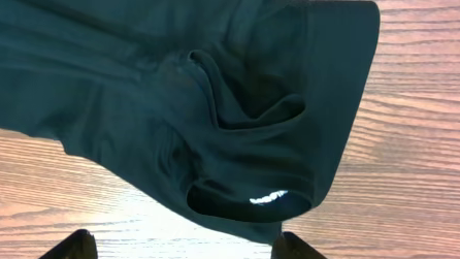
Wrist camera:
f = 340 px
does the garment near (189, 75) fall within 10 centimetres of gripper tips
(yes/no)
No.
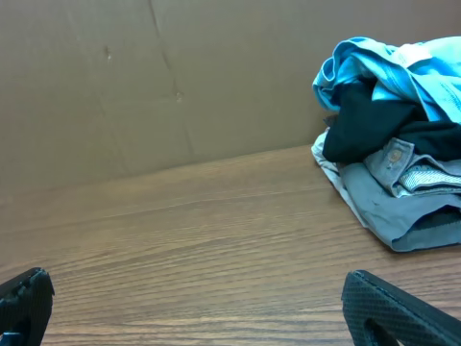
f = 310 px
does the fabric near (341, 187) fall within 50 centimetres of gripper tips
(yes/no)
Yes.
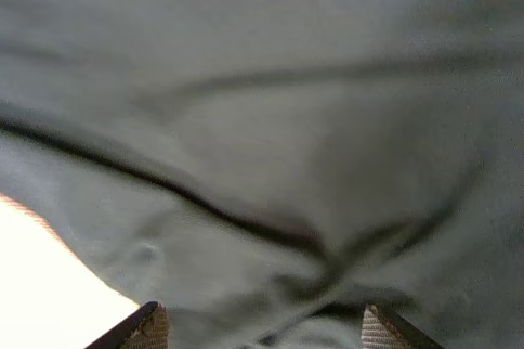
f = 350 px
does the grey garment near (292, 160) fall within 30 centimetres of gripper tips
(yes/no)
Yes.
